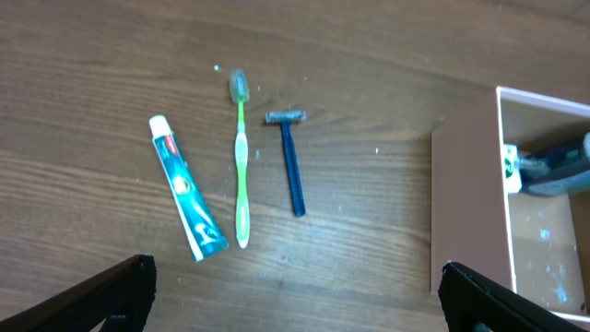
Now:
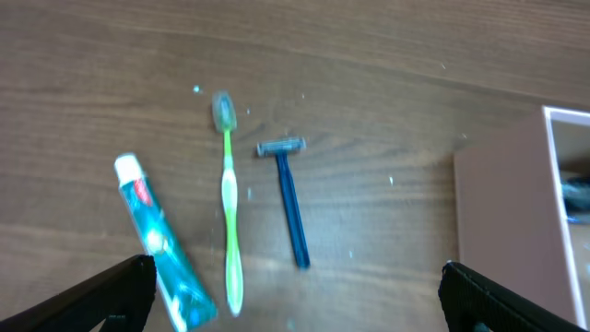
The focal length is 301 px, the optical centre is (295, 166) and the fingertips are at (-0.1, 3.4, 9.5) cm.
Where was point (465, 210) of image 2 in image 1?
[437, 178]
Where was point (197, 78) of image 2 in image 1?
[217, 59]
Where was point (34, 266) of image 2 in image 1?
[82, 200]
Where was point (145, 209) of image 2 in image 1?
[173, 159]
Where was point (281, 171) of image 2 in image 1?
[284, 137]
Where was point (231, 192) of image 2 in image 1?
[243, 151]
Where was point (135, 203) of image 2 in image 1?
[165, 152]
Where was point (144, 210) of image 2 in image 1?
[172, 159]
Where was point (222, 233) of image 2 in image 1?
[234, 184]
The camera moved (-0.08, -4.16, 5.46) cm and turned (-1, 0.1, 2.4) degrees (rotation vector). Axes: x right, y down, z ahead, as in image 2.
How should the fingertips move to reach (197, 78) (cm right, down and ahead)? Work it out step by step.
Same point in image 1: (217, 59)
Lens distortion: small
Without the rotation = (217, 59) rotated by (1, -0.1, -2.4) degrees = (211, 56)
Shift in y = 56 - 78 = -22 px
Pixels from centre = 56 - 166 = -110 px
Depth = (focal length * move down - pixels from centre * move ahead) / shift = (301 * (-4.16) - (-110) * 5.46) / (-22) = (-1252.16 - (-600.6)) / (-22) = -651.56 / (-22) = 29.6 cm
Right of the camera = (x - centre x) * depth / focal length = (197 - 295) * 29.6 / 301 = -9.6 cm
Down from the camera = (y - centre y) * depth / focal length = (78 - 166) * 29.6 / 301 = -8.7 cm
From the fingertips = (right, down, depth) - fingertips = (-9.6, -8.7, 29.6) - (-0.1, 3.4, 9.5) = (-9.5, -12.1, 20.1) cm
Would closing now pinch that exact spot? no
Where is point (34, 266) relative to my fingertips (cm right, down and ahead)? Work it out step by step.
Same point in image 1: (82, 200)
Lens distortion: small
Without the rotation = (82, 200) rotated by (1, -0.1, -2.4) degrees = (83, 204)
Shift in y = 204 - 266 = -62 px
Pixels from centre = 204 - 166 = 38 px
Depth = (focal length * move down - pixels from centre * move ahead) / shift = (301 * (-4.16) - 38 * 5.46) / (-62) = (-1252.16 - 207.48) / (-62) = -1459.64 / (-62) = 23.5 cm
Right of the camera: about -20.7 cm
Down from the camera: about 7.9 cm
From the fingertips = (right, down, depth) - fingertips = (-20.7, 7.9, 23.5) - (-0.1, 3.4, 9.5) = (-20.6, 4.5, 14.0) cm
Would closing now pinch that exact spot? no
